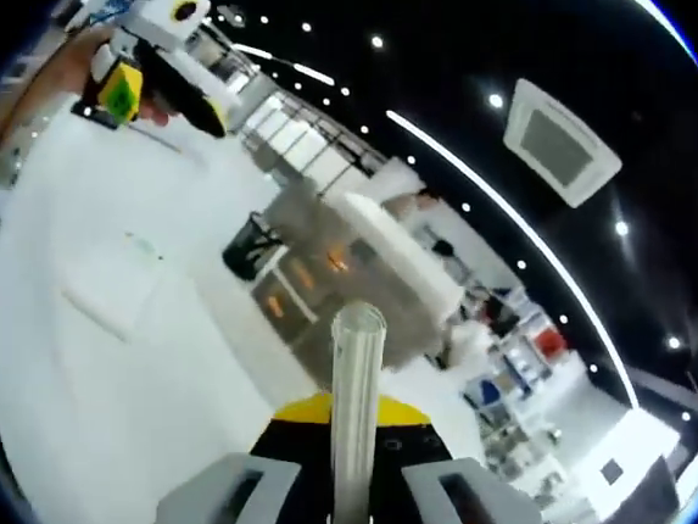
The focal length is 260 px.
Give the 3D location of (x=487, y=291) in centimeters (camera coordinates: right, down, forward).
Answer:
(270.1, 55.6, 449.9)

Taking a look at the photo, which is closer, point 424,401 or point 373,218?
point 373,218

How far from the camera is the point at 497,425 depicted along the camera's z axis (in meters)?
2.730

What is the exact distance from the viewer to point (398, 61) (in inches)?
95.15

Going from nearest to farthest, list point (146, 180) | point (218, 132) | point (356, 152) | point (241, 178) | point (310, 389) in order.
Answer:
1. point (218, 132)
2. point (310, 389)
3. point (146, 180)
4. point (241, 178)
5. point (356, 152)

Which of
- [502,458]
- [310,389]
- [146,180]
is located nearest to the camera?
[310,389]

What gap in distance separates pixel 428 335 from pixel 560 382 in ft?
18.808

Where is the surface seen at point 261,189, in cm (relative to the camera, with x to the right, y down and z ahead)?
(-38.6, -32.1, 106.3)

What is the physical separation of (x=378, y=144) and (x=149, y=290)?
519.5 centimetres

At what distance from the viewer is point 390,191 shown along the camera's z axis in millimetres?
4914

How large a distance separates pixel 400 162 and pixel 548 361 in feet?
16.348

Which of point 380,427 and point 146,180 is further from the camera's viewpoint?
point 146,180

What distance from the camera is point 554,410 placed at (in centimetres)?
329.8

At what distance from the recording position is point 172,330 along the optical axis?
228 millimetres

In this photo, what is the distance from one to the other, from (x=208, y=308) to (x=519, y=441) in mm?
3685

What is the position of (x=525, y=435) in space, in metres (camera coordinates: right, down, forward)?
(2.252, 2.187, 2.150)

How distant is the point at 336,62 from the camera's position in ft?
10.998

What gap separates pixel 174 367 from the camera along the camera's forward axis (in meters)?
0.197

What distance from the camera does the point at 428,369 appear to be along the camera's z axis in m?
0.874

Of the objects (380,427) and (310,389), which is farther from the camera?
(310,389)

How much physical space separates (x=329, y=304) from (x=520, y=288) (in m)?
5.011

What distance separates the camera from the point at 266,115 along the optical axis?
16.044 ft

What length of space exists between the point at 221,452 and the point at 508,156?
3320mm
